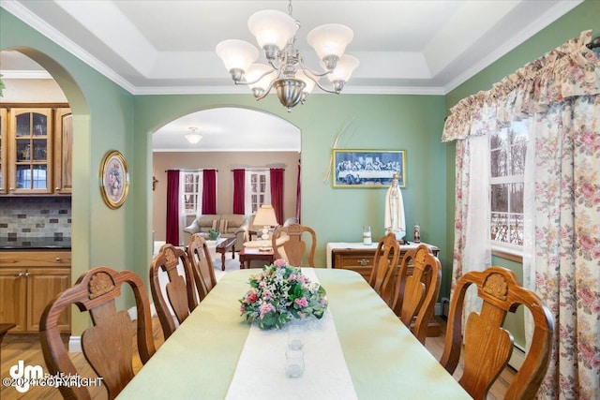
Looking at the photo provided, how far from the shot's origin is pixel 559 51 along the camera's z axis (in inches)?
72.9

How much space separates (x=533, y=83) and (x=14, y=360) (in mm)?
4560

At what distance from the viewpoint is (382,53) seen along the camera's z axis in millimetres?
3172

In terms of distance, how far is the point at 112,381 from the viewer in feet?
3.35

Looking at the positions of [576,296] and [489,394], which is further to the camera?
[489,394]

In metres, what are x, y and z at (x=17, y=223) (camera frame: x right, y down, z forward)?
(-3.00, 0.25, 3.29)

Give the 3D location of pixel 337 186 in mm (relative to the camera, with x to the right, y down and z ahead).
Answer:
(429, -148, 3496)

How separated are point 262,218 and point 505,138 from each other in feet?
10.0

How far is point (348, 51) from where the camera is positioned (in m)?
3.14

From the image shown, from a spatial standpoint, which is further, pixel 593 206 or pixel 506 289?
pixel 593 206

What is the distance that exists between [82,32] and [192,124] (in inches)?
140

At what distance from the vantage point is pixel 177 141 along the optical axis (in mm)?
7664

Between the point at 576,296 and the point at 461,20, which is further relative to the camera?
the point at 461,20

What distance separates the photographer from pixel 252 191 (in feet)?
28.7

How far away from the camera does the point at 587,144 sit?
5.63ft

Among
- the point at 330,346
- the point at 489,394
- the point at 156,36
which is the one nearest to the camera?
the point at 330,346

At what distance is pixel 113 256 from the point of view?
3123 millimetres

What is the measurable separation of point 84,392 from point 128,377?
0.24m

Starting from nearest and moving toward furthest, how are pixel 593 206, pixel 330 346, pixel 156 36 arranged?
pixel 330 346, pixel 593 206, pixel 156 36

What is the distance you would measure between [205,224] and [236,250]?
3.58ft

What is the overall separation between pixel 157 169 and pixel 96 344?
849 cm

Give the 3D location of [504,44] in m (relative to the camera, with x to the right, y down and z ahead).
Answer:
(1.65, -1.25, 2.49)

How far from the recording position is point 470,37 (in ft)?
8.21
